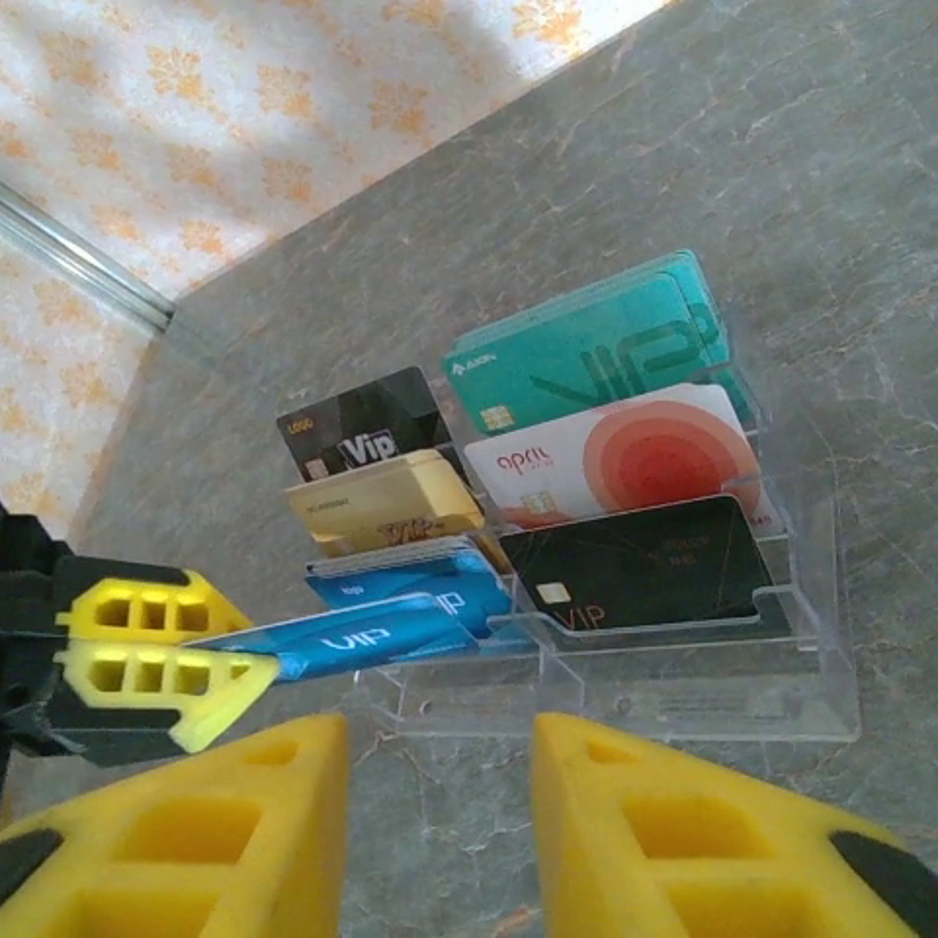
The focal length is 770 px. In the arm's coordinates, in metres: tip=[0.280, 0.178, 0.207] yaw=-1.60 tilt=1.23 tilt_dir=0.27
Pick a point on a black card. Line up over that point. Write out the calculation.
Black card: at (385, 419)
Going straight down, the gripper lands at: (894, 919)
Gap right in the picture ≈ -0.102 m
Gap up in the picture ≈ 0.171 m
Picture right, in the arm's axes = (cos(yaw), sin(yaw)) = (cos(-1.60), sin(-1.60)) = (-0.029, -1.000)
Picture up, in the arm's axes = (-sin(yaw), cos(yaw)) = (1.000, -0.029)
Move = gap right × picture right + gap up × picture up = -0.102 × (-0.029, -1.000) + 0.171 × (1.000, -0.029) = (0.174, 0.097) m
Goal = tip + move = (0.280, 0.178) + (0.174, 0.097) = (0.454, 0.275) m
Distance to move = √(0.174² + 0.097²) = 0.199 m
Lined up to begin with (within 0.02 m)? 0.199 ≥ 0.02, so no
